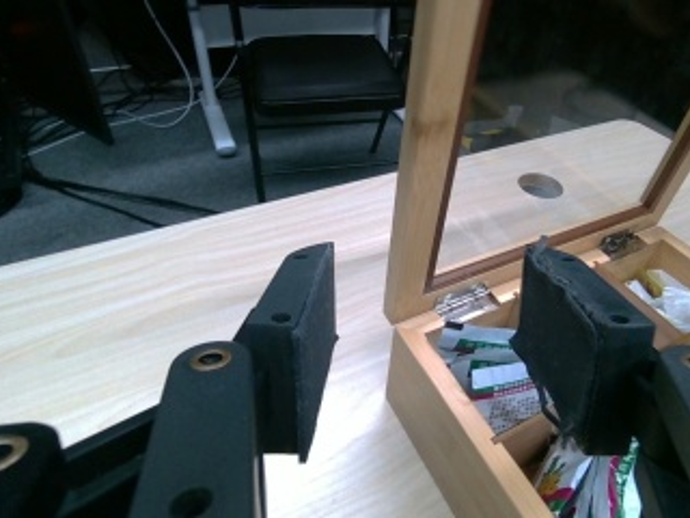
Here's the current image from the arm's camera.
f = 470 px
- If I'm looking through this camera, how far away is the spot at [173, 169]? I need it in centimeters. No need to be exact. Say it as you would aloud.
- One hundred sixty-six centimetres
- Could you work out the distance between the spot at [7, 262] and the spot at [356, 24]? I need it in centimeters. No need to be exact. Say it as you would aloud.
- One hundred thirty centimetres
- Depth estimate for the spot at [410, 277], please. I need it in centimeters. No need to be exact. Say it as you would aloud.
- Twenty-five centimetres
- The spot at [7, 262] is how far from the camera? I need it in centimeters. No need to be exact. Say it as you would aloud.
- One hundred thirty-two centimetres
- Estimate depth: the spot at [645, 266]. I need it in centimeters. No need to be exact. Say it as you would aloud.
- Thirty-three centimetres
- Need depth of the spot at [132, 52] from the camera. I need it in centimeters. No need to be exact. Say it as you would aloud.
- One hundred ninety-nine centimetres
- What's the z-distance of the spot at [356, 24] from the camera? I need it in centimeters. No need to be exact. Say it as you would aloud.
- One hundred sixty-six centimetres
